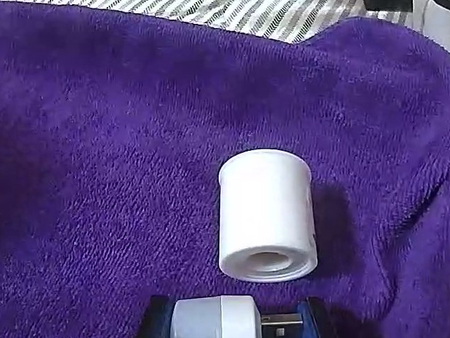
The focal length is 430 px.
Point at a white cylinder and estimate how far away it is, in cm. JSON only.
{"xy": [268, 242], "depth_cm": 11.3}
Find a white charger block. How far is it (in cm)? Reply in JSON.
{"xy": [214, 334], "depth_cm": 10.4}
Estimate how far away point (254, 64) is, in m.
0.151
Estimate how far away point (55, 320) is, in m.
0.127
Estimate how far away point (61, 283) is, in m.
0.133
